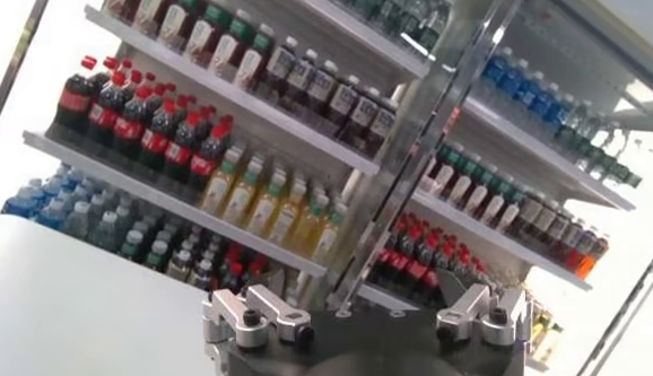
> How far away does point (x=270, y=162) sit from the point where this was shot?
about 1.23 metres
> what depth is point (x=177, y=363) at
about 0.44 metres
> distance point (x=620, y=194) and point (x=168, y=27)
about 1.63 metres
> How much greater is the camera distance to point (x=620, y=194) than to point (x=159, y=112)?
about 0.32 metres
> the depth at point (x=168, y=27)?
about 1.00 metres
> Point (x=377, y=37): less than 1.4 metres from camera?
yes
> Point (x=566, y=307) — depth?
about 1.45 metres
